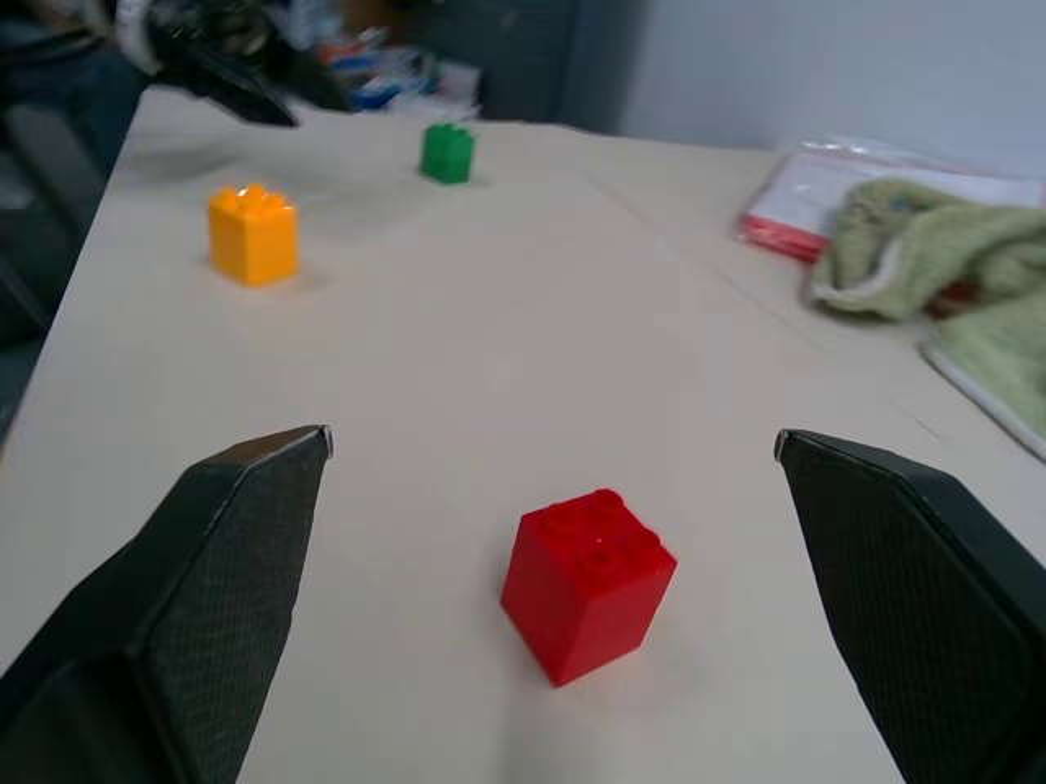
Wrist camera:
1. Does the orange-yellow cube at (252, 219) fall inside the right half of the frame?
no
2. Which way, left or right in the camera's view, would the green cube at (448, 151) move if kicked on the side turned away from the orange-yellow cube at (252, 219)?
left
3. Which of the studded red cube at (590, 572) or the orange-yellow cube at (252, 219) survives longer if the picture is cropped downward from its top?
the studded red cube
